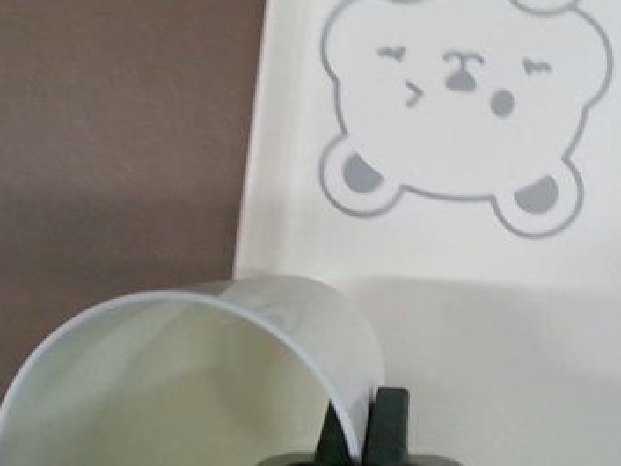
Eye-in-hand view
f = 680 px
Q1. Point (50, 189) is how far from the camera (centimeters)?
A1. 27.9 centimeters

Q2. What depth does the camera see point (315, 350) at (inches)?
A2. 5.4 inches

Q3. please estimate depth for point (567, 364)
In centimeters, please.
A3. 22.9 centimeters

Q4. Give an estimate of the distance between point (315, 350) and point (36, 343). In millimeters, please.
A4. 182 millimeters

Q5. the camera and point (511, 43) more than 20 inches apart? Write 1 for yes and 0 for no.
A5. 0

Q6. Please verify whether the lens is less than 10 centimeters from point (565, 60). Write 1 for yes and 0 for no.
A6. 0

